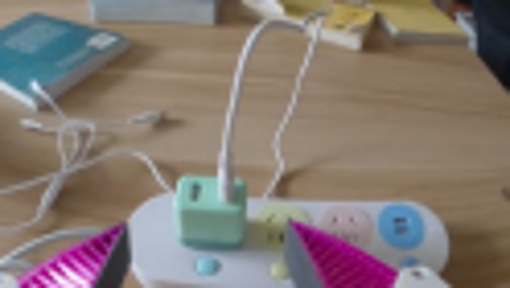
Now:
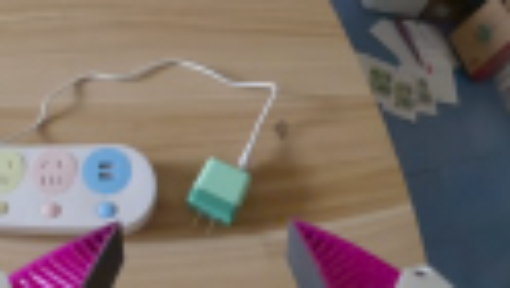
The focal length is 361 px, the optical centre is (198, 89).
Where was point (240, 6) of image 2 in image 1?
[446, 90]
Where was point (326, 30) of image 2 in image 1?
out of view
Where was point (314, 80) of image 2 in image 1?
out of view
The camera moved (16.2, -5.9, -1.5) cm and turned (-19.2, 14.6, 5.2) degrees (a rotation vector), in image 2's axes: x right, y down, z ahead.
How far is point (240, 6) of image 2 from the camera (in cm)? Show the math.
Match in image 1: (446, 90)
Lens distortion: too large to triangulate
Depth ≈ 45.8 cm
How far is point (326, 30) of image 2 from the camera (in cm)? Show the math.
Match in image 1: out of view, so can't triangulate
Depth ≈ 44.7 cm
